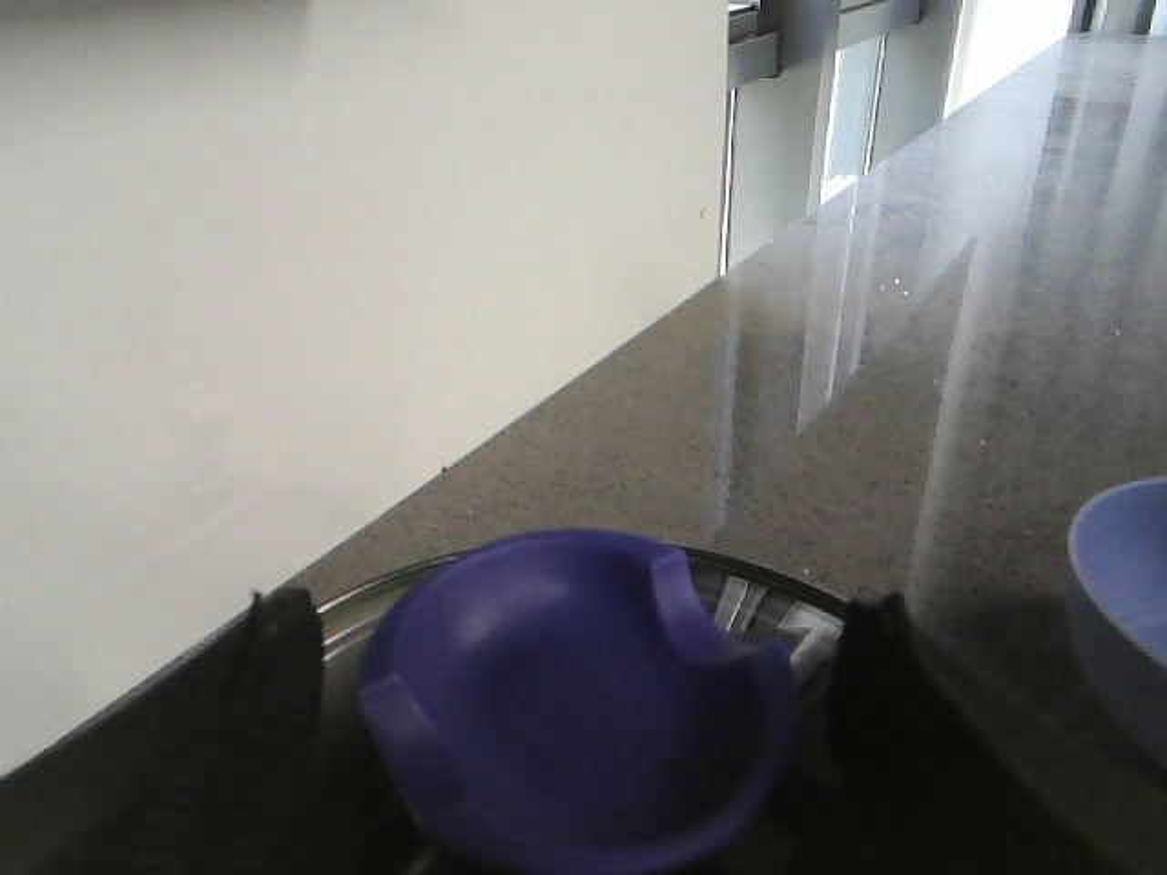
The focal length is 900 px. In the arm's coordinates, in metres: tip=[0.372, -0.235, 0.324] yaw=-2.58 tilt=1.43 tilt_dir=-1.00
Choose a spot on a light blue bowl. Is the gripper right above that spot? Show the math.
Light blue bowl: at (1124, 629)
Going straight down, the gripper lands at: (588, 740)
Error right in the picture ≈ 0.171 m
Error up in the picture ≈ 0.138 m
Picture right, in the arm's axes = (cos(yaw), sin(yaw)) = (cos(-2.58), sin(-2.58)) = (-0.846, -0.533)
Picture up, in the arm's axes = (-sin(yaw), cos(yaw)) = (0.533, -0.846)
Move = error right · picture right + error up · picture up = 0.171 · (-0.846, -0.533) + 0.138 · (0.533, -0.846) = (-0.071, -0.208) m
Goal = tip + move = (0.372, -0.235) + (-0.071, -0.208) = (0.301, -0.443) m
Length of the move = √((-0.071)² + (-0.208)²) = 0.220 m
Lined up (within 0.02 m)? 0.220 ≥ 0.02, so no
